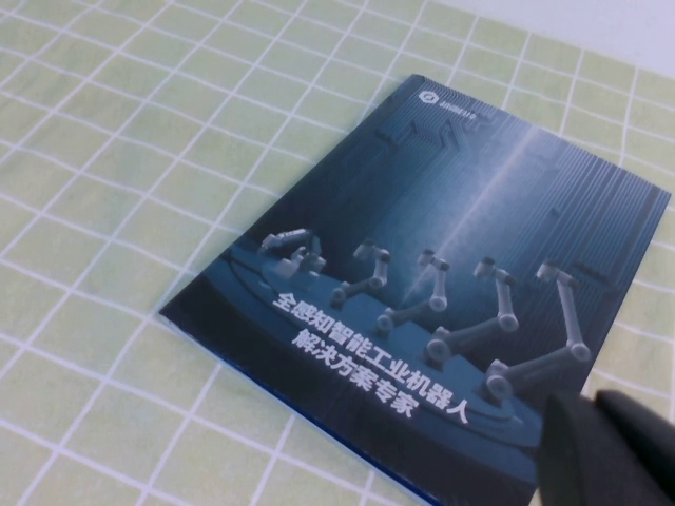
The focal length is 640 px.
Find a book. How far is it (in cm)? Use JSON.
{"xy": [435, 284], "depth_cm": 40.8}
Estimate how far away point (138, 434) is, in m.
0.333
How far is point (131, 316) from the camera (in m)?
0.370
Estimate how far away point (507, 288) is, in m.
0.415
